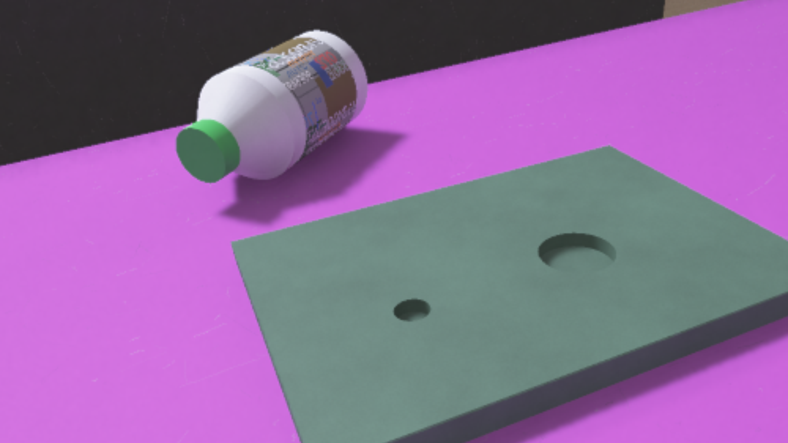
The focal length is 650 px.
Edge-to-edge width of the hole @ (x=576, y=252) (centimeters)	3.2 cm
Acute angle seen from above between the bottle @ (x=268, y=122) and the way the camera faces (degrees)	28°
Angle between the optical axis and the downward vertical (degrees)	62°
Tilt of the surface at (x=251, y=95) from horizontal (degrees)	47°
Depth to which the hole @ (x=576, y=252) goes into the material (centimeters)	0.7 cm
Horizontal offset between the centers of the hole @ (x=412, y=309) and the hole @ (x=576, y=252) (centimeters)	7.5 cm
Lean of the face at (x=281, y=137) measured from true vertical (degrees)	2°
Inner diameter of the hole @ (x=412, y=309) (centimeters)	1.4 cm
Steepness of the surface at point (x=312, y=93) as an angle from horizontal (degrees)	68°
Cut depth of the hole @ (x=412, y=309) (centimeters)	0.6 cm
